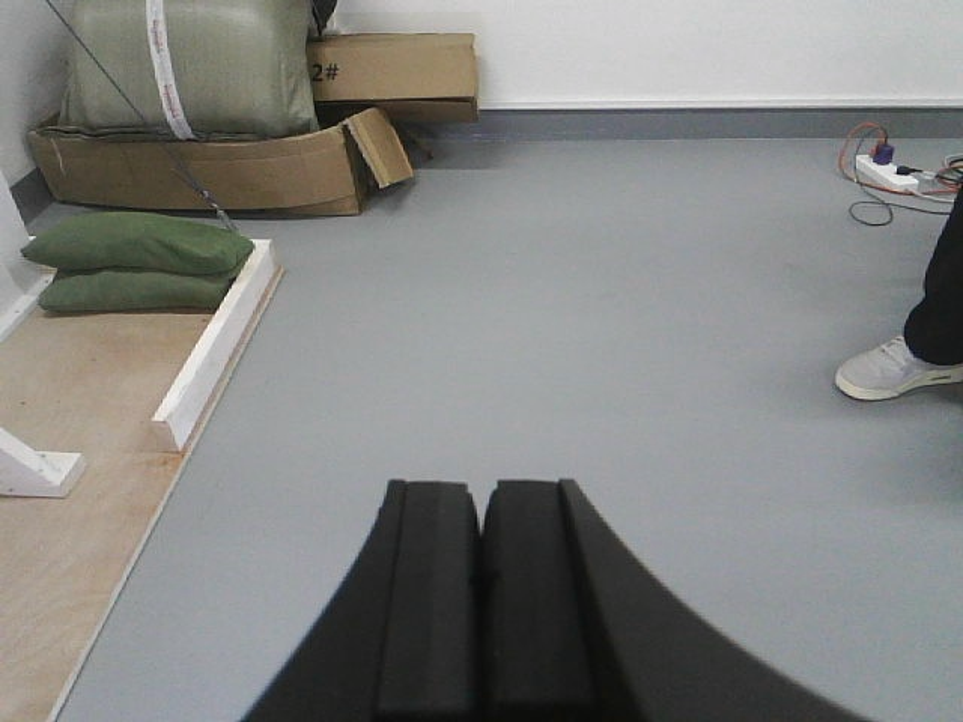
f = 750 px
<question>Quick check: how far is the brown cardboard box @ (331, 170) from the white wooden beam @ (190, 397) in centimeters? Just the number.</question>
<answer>86.9</answer>
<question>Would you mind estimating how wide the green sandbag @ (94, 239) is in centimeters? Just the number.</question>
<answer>13.2</answer>
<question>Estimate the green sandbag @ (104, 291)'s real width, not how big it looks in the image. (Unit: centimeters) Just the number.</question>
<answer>9.4</answer>
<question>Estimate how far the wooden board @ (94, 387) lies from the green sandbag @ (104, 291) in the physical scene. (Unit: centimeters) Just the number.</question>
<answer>27.9</answer>
